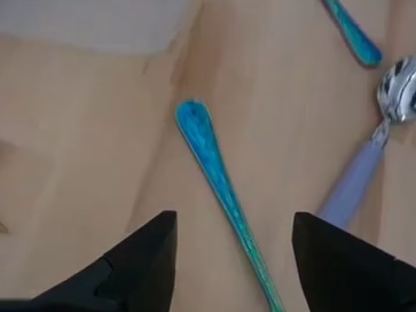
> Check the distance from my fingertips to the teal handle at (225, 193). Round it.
The fingertips are 9 centimeters from the teal handle at (225, 193).
